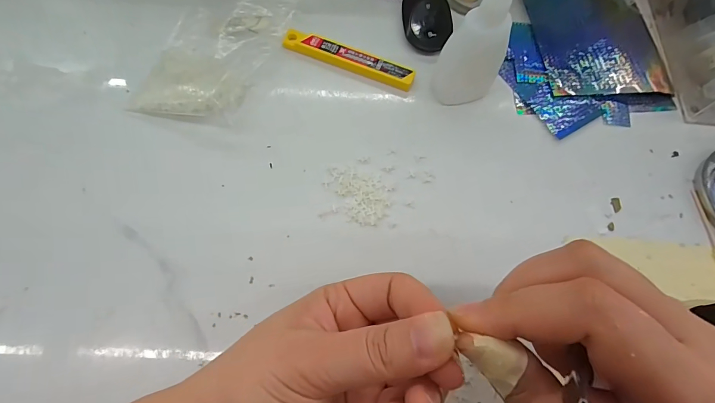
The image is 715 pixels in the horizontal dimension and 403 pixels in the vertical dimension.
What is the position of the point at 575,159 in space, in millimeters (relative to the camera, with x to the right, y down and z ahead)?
(156, -30, 264)

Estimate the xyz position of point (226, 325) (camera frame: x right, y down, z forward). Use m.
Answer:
(-0.075, 0.071, 0.211)

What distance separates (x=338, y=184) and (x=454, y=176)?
0.079 m

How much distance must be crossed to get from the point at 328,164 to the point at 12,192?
0.348 meters

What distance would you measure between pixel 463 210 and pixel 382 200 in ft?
0.174

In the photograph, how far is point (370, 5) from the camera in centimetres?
30.4

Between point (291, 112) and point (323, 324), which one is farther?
point (291, 112)

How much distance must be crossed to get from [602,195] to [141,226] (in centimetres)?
30.2

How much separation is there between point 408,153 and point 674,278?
18.5 cm

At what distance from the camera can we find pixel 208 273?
0.726 ft

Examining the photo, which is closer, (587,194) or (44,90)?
(587,194)

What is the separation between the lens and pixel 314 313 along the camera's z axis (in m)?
0.166

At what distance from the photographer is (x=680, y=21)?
0.964 feet

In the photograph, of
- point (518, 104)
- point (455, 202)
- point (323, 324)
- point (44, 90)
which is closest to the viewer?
point (323, 324)

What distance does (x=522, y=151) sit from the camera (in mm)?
262

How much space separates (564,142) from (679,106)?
10.2cm

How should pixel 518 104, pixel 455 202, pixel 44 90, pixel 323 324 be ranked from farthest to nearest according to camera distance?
1. pixel 44 90
2. pixel 518 104
3. pixel 455 202
4. pixel 323 324

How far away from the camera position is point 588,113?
274 millimetres

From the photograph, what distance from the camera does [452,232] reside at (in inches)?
9.23

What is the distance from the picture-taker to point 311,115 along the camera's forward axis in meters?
0.266

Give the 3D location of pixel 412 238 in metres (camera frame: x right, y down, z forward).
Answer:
(0.034, 0.023, 0.234)

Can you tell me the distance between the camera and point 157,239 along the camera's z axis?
0.225 metres
